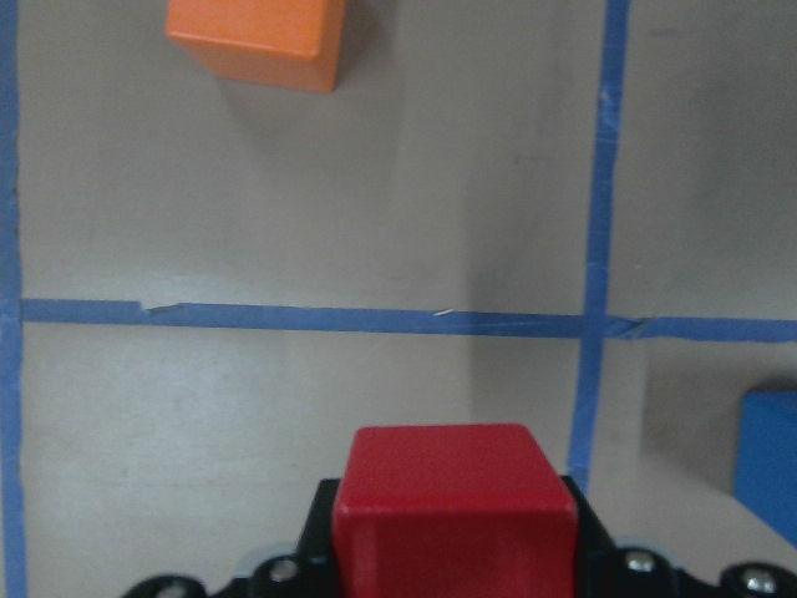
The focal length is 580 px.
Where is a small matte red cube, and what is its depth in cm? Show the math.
Location: (452, 511)
Edge pixels: (334, 511), (575, 511)
Apparent span = 575 - 334 = 241 px
Real span ≈ 5.2 cm
Distance = focal length · real span / apparent span = 580 · 5.2 / 241 = 12.5 cm
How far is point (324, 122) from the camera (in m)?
0.234
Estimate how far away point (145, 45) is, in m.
0.230
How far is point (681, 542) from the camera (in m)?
0.257
